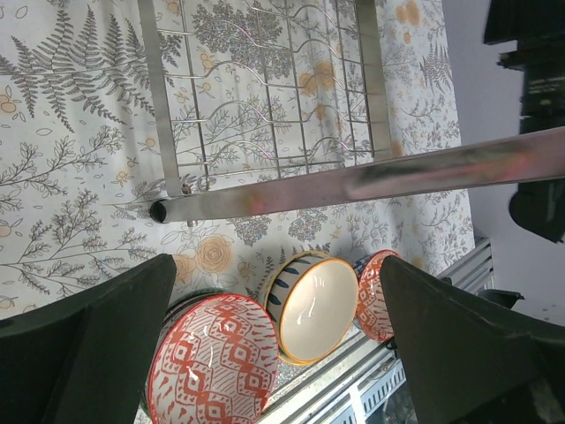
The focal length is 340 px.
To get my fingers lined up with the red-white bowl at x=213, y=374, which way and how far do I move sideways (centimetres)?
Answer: Probably 6.1 centimetres left.
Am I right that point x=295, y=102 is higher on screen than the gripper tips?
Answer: Yes.
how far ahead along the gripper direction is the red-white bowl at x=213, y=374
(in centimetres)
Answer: Something like 0.7 centimetres.
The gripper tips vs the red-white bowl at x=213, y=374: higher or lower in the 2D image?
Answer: In the 2D image, the gripper tips appear higher than the red-white bowl at x=213, y=374.
